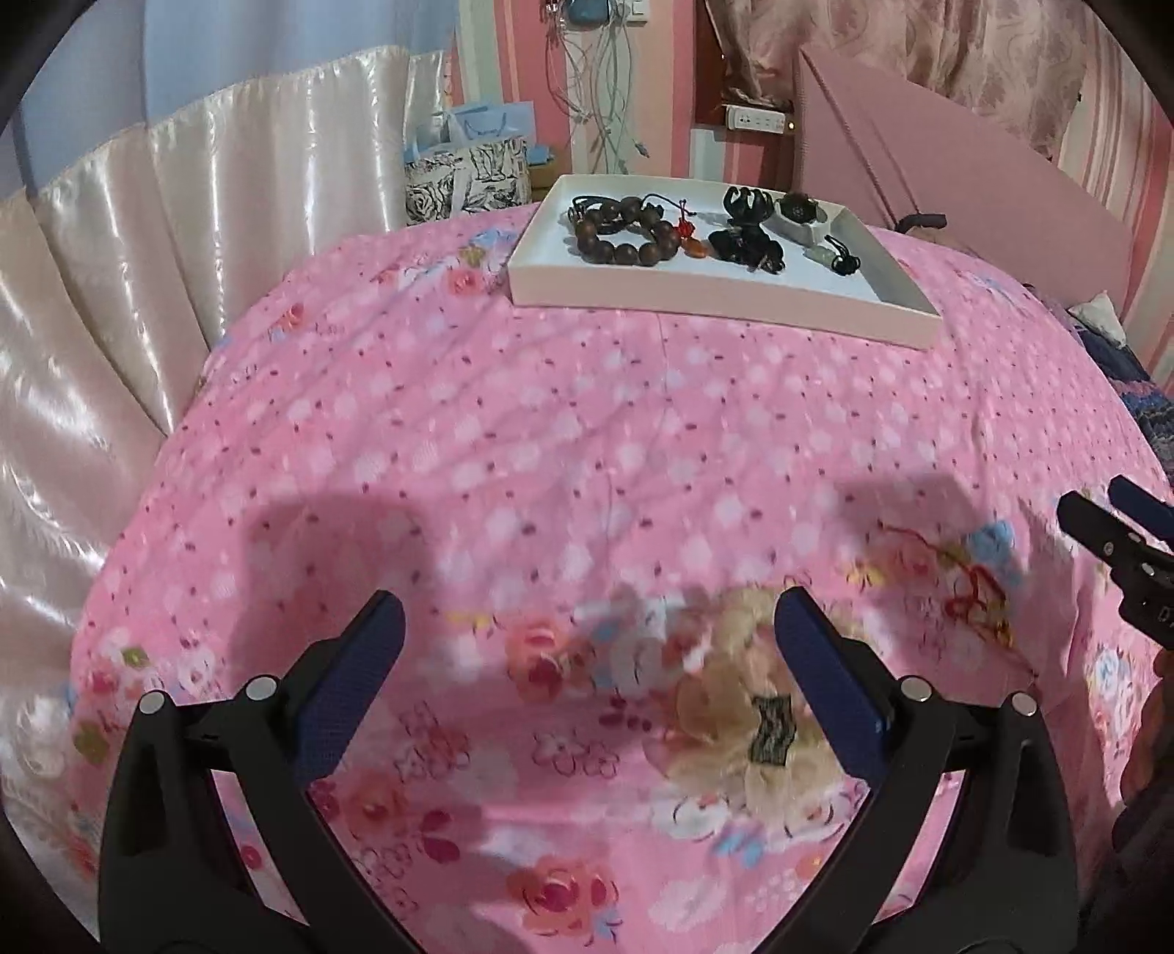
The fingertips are 45 mm off the bed.
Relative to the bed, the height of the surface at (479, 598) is 0 mm.
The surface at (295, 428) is 20 mm above the bed.
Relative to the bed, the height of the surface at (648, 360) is 0 mm.
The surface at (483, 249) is 16 mm above the bed.
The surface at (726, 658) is 24 mm above the bed.
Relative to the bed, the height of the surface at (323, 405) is 18 mm.
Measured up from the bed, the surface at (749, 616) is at 23 mm.
